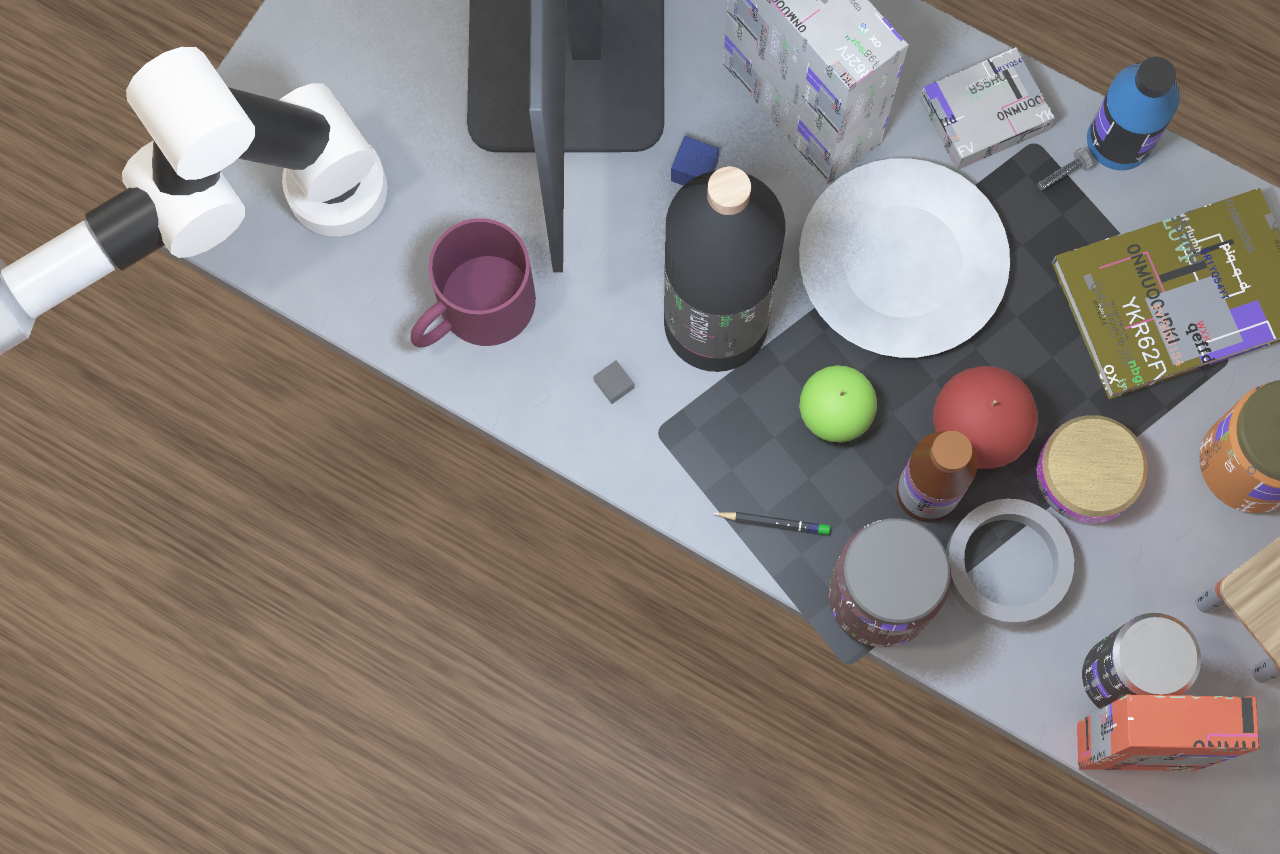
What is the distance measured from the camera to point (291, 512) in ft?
8.553

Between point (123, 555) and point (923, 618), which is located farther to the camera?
point (123, 555)

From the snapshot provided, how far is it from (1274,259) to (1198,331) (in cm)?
9.3

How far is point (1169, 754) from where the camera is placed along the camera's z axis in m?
1.496

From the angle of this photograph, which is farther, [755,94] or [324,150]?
[755,94]

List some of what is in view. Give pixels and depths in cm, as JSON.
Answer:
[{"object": "can", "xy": [1091, 469], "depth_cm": 164.8}, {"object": "cube", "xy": [693, 160], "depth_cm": 172.2}]

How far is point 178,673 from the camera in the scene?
2.556 meters

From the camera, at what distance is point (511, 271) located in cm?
172.7

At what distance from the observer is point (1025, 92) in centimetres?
173.9

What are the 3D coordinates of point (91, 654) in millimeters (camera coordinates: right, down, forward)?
(-689, 286, 2563)

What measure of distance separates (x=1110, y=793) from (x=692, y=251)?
1.840 feet

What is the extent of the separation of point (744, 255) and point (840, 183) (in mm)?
296

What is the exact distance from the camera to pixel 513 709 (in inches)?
100.08

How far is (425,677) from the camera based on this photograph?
2.553 m

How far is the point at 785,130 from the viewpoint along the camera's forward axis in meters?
1.750

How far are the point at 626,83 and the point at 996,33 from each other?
114.5 centimetres

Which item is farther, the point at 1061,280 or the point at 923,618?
the point at 1061,280

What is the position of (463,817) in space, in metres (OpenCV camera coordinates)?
(-0.217, 0.480, 2.509)
